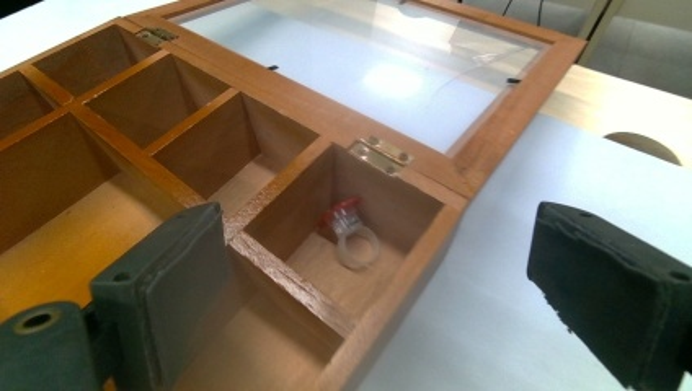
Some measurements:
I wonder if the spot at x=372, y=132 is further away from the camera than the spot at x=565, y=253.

Yes.

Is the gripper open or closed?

It is open.

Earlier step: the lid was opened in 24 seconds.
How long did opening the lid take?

24 seconds.

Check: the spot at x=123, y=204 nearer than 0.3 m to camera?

Yes.

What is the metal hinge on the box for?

It joins the lid to the box so the lid can swing open and shut.

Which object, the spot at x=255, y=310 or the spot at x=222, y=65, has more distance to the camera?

The spot at x=222, y=65.

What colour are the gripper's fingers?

The gripper's fingers are dark grey, almost black.

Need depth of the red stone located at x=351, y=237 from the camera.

0.183 m.

